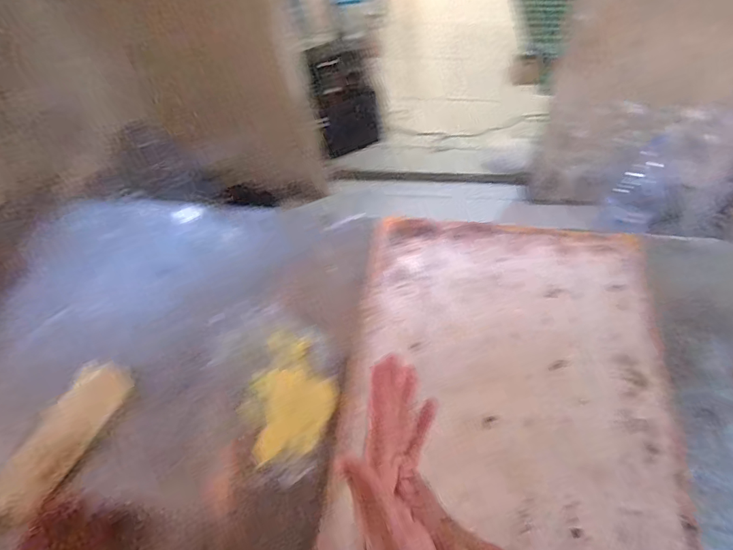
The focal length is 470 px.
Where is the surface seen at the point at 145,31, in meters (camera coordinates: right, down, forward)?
(-0.784, -0.888, 1.895)

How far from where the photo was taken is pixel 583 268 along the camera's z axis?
2.320 ft

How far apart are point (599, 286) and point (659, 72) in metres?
1.530

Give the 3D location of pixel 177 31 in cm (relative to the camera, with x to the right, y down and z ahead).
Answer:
(-69.5, -92.0, 195.0)

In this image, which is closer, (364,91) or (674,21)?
(674,21)

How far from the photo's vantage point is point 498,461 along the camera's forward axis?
552 millimetres

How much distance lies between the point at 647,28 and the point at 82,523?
2.086m

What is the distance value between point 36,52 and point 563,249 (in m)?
1.781

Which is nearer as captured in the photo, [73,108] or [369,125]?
[73,108]

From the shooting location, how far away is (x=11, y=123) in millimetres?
1664

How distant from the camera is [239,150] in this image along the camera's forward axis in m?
2.201

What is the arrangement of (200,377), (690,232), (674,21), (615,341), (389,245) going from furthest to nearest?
(690,232)
(674,21)
(389,245)
(200,377)
(615,341)

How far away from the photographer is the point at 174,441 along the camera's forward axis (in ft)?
2.146

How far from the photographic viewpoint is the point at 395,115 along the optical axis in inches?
94.39

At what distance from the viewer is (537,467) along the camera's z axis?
1.774 feet

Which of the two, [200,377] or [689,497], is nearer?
[689,497]

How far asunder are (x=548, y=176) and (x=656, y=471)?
203.3cm

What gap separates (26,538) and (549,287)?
0.713 m

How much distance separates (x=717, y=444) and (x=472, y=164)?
81.00 inches

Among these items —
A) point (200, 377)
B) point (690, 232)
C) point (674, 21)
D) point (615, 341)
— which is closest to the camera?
point (615, 341)

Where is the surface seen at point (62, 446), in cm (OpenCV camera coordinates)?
(-36.9, 21.4, 63.3)

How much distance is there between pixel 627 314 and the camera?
0.640 meters

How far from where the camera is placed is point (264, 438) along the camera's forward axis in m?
0.631
